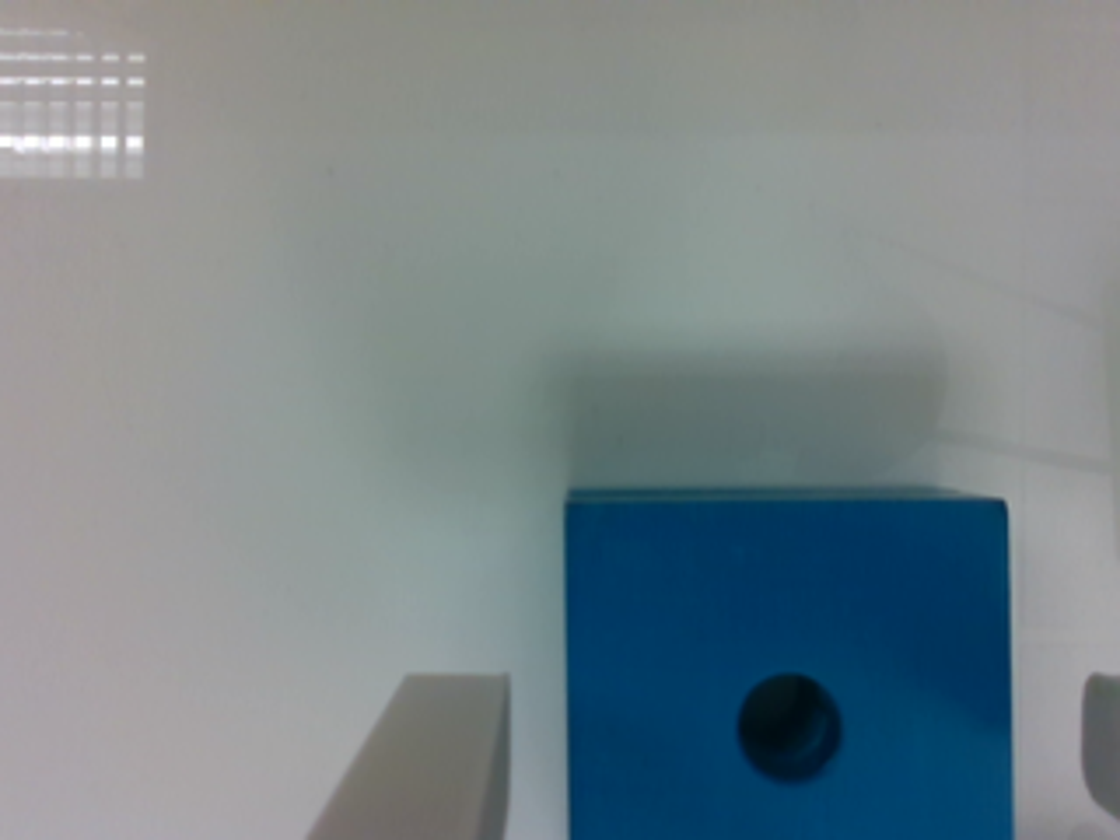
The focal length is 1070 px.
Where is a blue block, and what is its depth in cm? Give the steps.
Position in the image: (792, 656)
Edges: (568, 666), (1009, 666)
Size in pixels = 1009 - 568 = 441 px
True size: about 6.8 cm
Distance from the camera = focal length * true size / size in pixels = 1070 * 6.8 / 441 = 16.5 cm
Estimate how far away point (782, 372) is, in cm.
19.5
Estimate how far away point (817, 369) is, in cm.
19.5
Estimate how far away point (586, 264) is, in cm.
19.5
